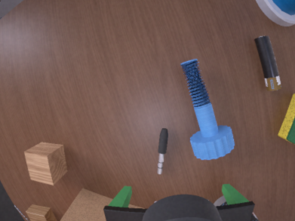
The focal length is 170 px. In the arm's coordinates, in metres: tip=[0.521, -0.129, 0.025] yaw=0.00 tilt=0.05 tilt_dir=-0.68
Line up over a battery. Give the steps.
Battery: at (268, 63)
Going straight down, the gripper lands at: (173, 164)
Gap right in the picture ~ 0.117 m
Gap up in the picture ~ 0.133 m
Picture right, in the arm's axes = (cos(yaw), sin(yaw)) = (cos(0.00), sin(0.00)) = (1.000, 0.000)
Picture up, in the arm's axes = (-sin(yaw), cos(yaw)) = (0.000, 1.000)
Move = gap right * picture right + gap up * picture up = 0.117 * (1.000, 0.000) + 0.133 * (0.000, 1.000) = (0.117, 0.133) m
Target = tip + move = (0.521, -0.129) + (0.117, 0.133) = (0.638, 0.004) m
Distance to move = sqrt(0.117**2 + 0.133**2) = 0.177 m
Lined up to begin with (within 0.02 m)? 0.177 >= 0.02, so no
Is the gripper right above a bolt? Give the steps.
Bolt: at (211, 135)
Going straight down, the gripper lands at: (173, 164)
Gap right in the picture ~ 0.037 m
Gap up in the picture ~ 0.049 m
Picture right, in the arm's axes = (cos(yaw), sin(yaw)) = (cos(0.00), sin(0.00)) = (1.000, 0.000)
Picture up, in the arm's axes = (-sin(yaw), cos(yaw)) = (0.000, 1.000)
Move = gap right * picture right + gap up * picture up = 0.037 * (1.000, 0.000) + 0.049 * (0.000, 1.000) = (0.037, 0.049) m
Target = tip + move = (0.521, -0.129) + (0.037, 0.049) = (0.558, -0.080) m
Distance to move = sqrt(0.037**2 + 0.049**2) = 0.061 m
Lined up (within 0.02 m)? 0.061 >= 0.02, so no
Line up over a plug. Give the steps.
Plug: at (162, 149)
Going straight down, the gripper lands at: (173, 164)
Gap right in the picture ~ -0.013 m
Gap up in the picture ~ 0.027 m
Picture right, in the arm's axes = (cos(yaw), sin(yaw)) = (cos(0.00), sin(0.00)) = (1.000, 0.000)
Picture up, in the arm's axes = (-sin(yaw), cos(yaw)) = (0.000, 1.000)
Move = gap right * picture right + gap up * picture up = -0.013 * (1.000, 0.000) + 0.027 * (0.000, 1.000) = (-0.013, 0.027) m
Target = tip + move = (0.521, -0.129) + (-0.013, 0.027) = (0.508, -0.102) m
Distance to move = sqrt((-0.013)**2 + 0.027**2) = 0.030 m
Lined up to begin with (within 0.02 m)? 0.030 >= 0.02, so no
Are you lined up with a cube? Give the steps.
Cube: at (46, 162)
Going straight down, the gripper lands at: (173, 164)
Gap right in the picture ~ -0.156 m
Gap up in the picture ~ 0.017 m
Picture right, in the arm's axes = (cos(yaw), sin(yaw)) = (cos(0.00), sin(0.00)) = (1.000, 0.000)
Picture up, in the arm's axes = (-sin(yaw), cos(yaw)) = (0.000, 1.000)
Move = gap right * picture right + gap up * picture up = -0.156 * (1.000, 0.000) + 0.017 * (0.000, 1.000) = (-0.156, 0.017) m
Target = tip + move = (0.521, -0.129) + (-0.156, 0.017) = (0.365, -0.112) m
Distance to move = sqrt((-0.156)**2 + 0.017**2) = 0.157 m
Lined up (within 0.02 m)? 0.157 >= 0.02, so no
